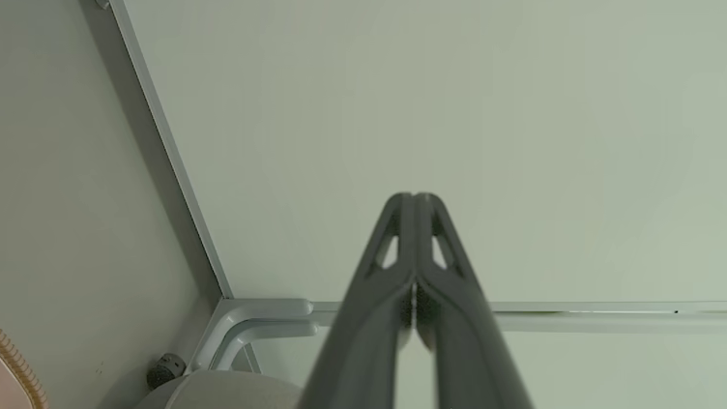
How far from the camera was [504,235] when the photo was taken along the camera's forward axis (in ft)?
2.595

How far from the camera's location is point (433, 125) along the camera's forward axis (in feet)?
2.248

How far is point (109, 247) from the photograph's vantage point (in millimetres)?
742

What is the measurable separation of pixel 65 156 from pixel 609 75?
737mm

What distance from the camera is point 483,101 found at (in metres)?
0.649

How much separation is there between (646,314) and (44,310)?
3.166ft

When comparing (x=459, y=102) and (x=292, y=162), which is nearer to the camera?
(x=459, y=102)

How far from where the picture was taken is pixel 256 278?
0.939 metres

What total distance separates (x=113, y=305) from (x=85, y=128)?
0.270 metres

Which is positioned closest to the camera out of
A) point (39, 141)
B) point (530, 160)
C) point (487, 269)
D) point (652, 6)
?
point (652, 6)

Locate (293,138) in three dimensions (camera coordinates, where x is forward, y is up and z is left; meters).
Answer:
(0.735, 0.102, 0.105)

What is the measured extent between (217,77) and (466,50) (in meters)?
0.357

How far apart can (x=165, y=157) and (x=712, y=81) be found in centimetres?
86.9

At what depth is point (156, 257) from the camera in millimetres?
854

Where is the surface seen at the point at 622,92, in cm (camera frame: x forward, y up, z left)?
(60.7, 15.2, -35.2)

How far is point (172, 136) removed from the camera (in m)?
0.763

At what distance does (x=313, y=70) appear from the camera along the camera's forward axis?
0.662 m

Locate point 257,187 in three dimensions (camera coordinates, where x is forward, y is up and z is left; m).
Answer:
(0.801, 0.030, 0.172)

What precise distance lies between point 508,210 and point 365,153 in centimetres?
25.2

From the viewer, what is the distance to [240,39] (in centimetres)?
65.0

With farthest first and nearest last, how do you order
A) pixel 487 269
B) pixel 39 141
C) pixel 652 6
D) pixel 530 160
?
pixel 487 269
pixel 530 160
pixel 39 141
pixel 652 6

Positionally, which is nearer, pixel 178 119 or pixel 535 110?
pixel 535 110

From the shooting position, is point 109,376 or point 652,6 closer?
point 652,6
